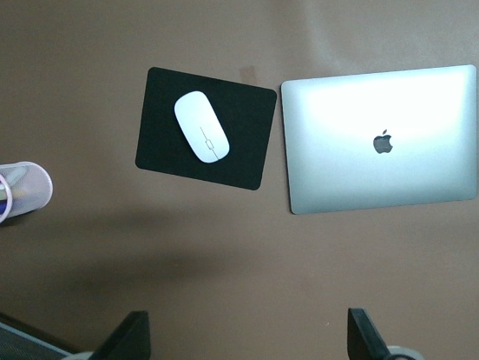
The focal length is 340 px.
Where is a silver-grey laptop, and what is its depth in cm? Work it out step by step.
Pixel: (376, 140)
Opposite edges: (285, 148), (475, 131)
Apparent size = √((475 − 285)² + (148 − 131)²) = 191 px
Physical size ≈ 30.2 cm
Depth = focal length × physical size ÷ apparent size = 340 × 30.2 ÷ 191 = 53.8 cm
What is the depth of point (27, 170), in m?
0.531
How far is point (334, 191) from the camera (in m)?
0.543
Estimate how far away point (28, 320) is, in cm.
59.0
